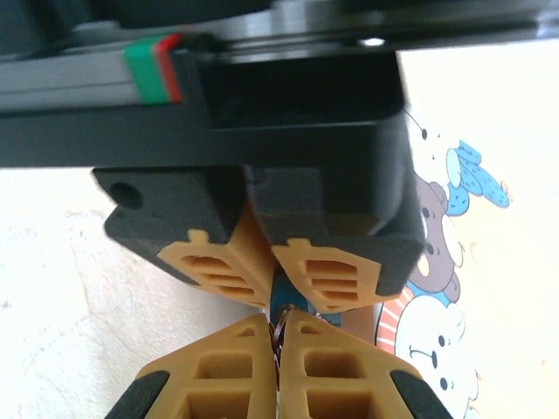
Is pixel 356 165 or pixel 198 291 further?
pixel 198 291

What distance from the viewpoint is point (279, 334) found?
0.08 metres

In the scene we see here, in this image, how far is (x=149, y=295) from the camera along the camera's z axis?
6.16 inches

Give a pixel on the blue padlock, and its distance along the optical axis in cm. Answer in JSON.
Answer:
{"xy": [285, 295], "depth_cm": 8.9}

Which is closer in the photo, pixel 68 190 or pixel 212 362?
pixel 212 362

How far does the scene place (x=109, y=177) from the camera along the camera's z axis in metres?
0.06

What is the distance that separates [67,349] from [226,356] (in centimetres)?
10.1

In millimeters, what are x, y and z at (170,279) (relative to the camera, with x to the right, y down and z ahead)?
(-53, 34, 163)

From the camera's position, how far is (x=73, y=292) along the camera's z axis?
0.14 metres

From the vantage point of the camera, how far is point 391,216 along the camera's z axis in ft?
0.18

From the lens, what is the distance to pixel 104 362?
0.460 ft

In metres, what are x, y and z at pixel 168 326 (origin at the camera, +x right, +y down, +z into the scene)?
(-0.052, 0.054, 0.156)

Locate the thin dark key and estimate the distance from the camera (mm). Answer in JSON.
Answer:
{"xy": [279, 339], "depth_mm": 78}

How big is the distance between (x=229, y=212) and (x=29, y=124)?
1.27 inches

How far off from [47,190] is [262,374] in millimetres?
138

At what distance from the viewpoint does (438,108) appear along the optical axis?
0.33 metres

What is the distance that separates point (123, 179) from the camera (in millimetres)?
55

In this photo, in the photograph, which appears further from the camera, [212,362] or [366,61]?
[212,362]

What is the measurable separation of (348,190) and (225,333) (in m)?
0.05
